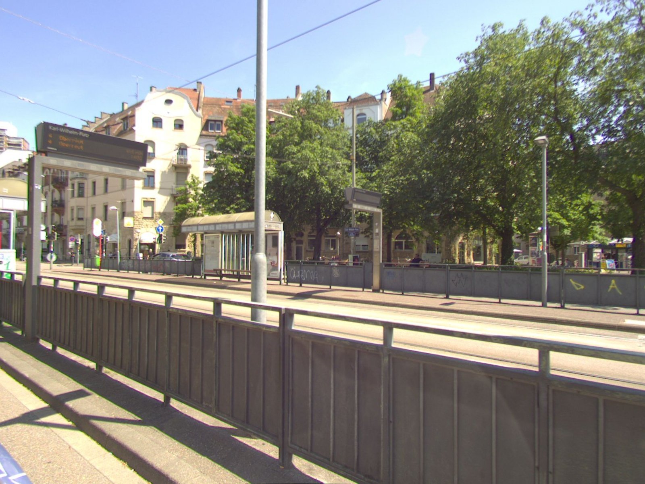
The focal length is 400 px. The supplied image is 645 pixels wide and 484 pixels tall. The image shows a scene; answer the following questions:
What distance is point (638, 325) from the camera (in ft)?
25.1

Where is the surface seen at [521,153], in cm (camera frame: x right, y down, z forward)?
(975, -421, 2019)

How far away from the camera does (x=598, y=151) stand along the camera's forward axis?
15872 millimetres

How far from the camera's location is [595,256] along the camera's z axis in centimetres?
3756

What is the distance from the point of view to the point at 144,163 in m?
6.86

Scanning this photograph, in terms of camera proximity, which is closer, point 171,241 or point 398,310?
point 398,310

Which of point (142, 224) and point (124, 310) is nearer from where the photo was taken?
point (124, 310)

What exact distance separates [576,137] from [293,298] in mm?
13819

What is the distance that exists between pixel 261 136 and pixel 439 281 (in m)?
10.1

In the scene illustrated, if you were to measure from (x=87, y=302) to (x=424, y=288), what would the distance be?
9961 mm

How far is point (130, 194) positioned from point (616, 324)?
1876 inches

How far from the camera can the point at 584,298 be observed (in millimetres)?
9768

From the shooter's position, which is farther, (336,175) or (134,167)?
(336,175)

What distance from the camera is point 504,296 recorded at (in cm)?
1087

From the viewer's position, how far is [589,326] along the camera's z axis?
26.4 feet

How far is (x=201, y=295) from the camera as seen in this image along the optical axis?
1361 cm

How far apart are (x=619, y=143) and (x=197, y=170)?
41157mm

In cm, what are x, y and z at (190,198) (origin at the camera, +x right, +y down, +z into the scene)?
(-1433, -453, 4275)

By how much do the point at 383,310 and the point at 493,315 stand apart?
8.37 ft

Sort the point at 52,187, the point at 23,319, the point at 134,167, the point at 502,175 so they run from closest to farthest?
1. the point at 23,319
2. the point at 134,167
3. the point at 502,175
4. the point at 52,187

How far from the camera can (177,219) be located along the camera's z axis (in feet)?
144

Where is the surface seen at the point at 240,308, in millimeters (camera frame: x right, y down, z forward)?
(-2190, 1709, 10611)

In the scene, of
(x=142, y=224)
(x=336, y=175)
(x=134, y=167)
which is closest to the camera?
(x=134, y=167)
